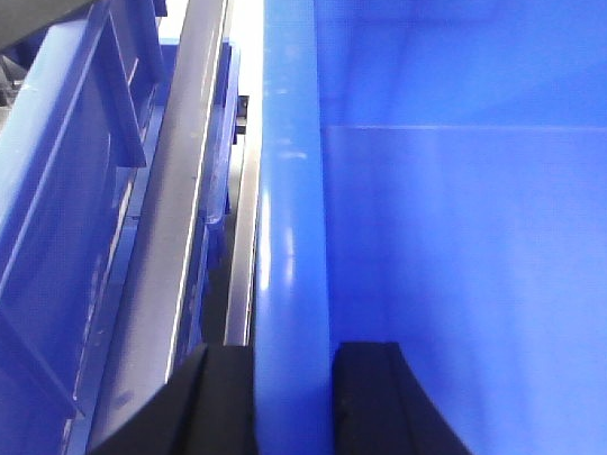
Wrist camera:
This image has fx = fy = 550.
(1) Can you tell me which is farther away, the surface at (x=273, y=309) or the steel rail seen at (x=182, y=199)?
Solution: Out of the surface at (x=273, y=309) and the steel rail seen at (x=182, y=199), the one further from the camera is the steel rail seen at (x=182, y=199).
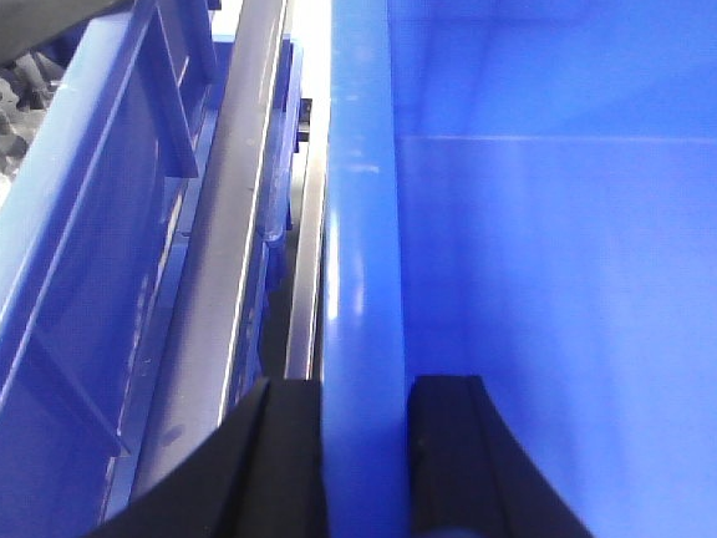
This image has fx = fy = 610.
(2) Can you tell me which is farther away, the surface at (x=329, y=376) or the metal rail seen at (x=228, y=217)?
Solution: Out of the surface at (x=329, y=376) and the metal rail seen at (x=228, y=217), the one further from the camera is the metal rail seen at (x=228, y=217).
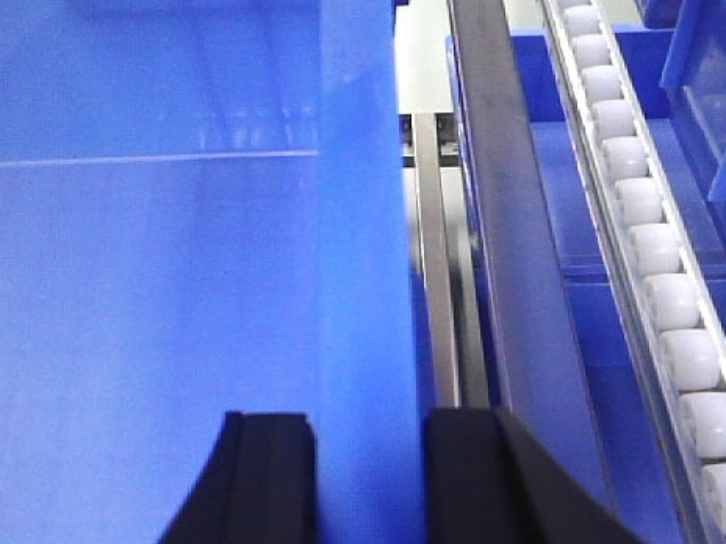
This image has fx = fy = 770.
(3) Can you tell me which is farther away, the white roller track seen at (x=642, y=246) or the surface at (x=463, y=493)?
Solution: Out of the white roller track seen at (x=642, y=246) and the surface at (x=463, y=493), the one further from the camera is the white roller track seen at (x=642, y=246).
